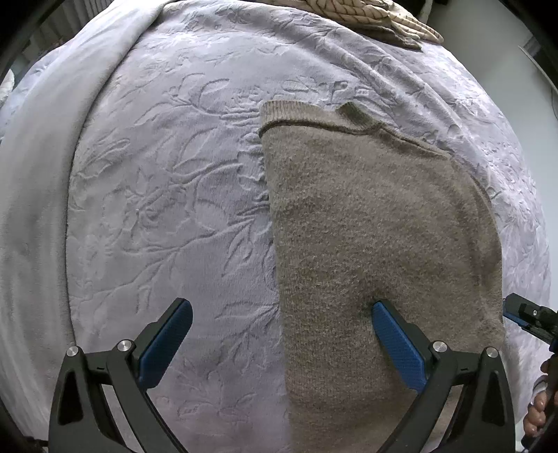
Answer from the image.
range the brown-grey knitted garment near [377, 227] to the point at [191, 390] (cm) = 20.3
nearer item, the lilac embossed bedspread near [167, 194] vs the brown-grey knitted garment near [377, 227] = brown-grey knitted garment
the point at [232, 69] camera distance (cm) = 20.1
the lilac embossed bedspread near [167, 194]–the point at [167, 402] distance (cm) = 19.5
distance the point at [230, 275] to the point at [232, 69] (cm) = 23.8
